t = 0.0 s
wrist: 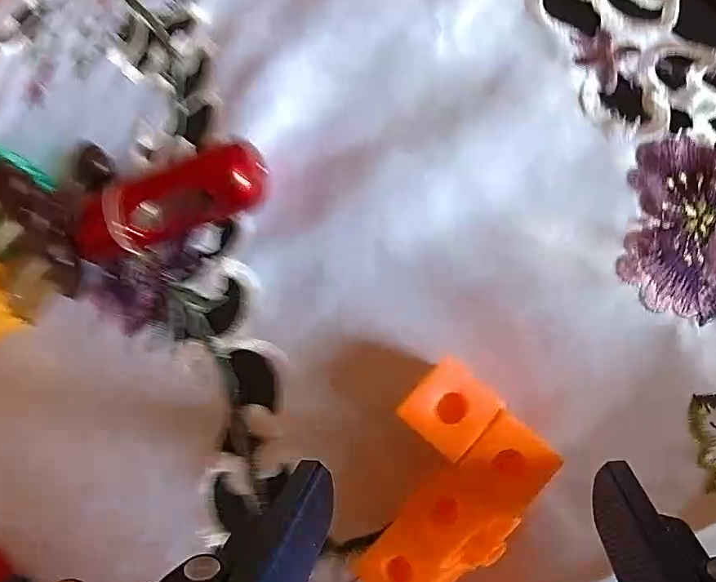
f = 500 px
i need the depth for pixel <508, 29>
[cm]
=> 15.0 centimeters.
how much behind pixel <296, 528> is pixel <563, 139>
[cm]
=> 4.8 centimeters.
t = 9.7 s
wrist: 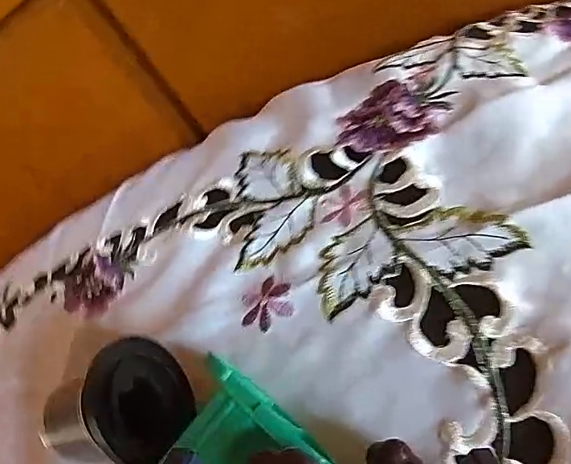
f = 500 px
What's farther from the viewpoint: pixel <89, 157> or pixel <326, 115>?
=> Pixel <89, 157>.
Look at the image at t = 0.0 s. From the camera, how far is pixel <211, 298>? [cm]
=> 15.9 centimeters.
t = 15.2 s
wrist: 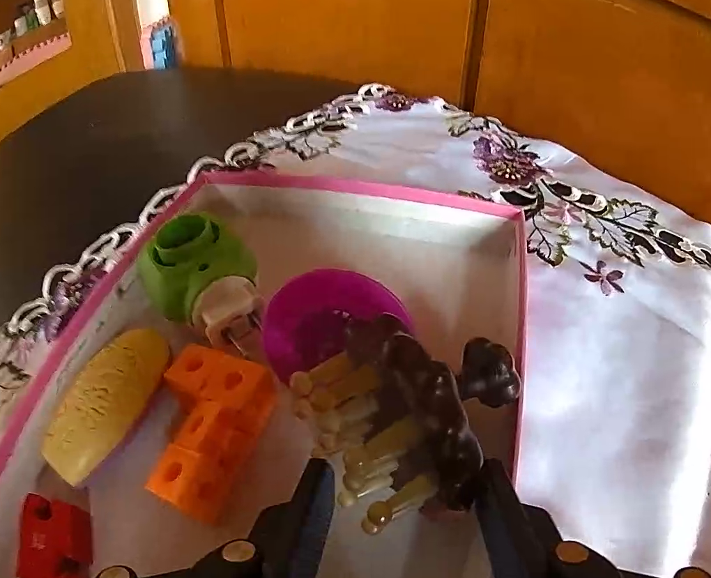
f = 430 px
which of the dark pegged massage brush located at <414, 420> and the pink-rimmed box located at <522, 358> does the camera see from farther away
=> The pink-rimmed box.
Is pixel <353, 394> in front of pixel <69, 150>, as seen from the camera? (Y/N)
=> Y.
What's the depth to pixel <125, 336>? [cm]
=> 15.9 centimeters.
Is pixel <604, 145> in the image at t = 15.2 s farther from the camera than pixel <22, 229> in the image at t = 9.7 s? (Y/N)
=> N.
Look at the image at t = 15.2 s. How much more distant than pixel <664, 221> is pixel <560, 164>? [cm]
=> 5.4 centimeters.
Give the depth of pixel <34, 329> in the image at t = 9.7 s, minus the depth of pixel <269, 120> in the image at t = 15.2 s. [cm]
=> -6.0 centimeters.
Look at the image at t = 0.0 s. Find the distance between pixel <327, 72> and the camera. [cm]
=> 16.4 centimeters.
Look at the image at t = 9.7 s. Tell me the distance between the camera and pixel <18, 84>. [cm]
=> 34.0 centimeters.
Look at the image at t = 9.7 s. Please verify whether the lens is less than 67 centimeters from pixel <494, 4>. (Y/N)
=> Y.
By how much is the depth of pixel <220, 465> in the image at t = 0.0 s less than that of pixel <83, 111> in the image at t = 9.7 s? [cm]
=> 22.0 centimeters.
